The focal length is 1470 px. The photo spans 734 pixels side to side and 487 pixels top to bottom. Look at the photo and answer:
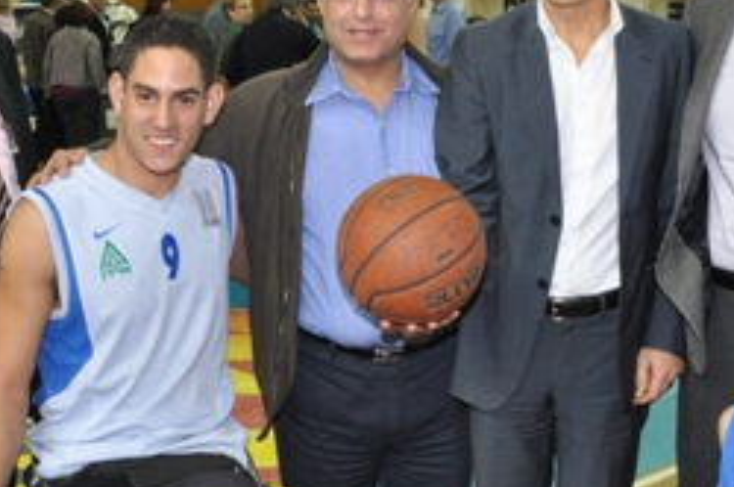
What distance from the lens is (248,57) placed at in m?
9.51

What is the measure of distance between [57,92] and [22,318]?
858cm

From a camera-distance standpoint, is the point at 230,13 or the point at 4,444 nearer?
the point at 4,444

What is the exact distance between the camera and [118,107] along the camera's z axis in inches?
99.1

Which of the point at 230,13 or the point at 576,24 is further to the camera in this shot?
the point at 230,13

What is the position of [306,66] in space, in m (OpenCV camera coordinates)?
(-0.11, -0.33, 2.77)

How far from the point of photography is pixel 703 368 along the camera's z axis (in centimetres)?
261

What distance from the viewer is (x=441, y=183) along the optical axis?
2.55 meters

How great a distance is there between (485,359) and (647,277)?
0.33 metres

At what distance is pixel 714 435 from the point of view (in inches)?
103

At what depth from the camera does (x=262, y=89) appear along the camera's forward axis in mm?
2836

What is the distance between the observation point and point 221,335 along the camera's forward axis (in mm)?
2608

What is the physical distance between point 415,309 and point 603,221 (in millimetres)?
403

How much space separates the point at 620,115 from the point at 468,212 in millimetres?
343

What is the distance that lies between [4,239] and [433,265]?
69cm

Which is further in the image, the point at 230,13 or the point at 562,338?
the point at 230,13

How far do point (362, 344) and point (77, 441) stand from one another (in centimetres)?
54

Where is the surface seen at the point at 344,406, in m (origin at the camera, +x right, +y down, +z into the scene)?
(-0.04, 0.30, 2.71)

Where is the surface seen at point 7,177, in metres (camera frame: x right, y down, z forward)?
(-0.62, -0.11, 2.60)

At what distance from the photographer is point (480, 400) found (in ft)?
8.63

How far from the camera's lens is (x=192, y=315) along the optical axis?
2538mm
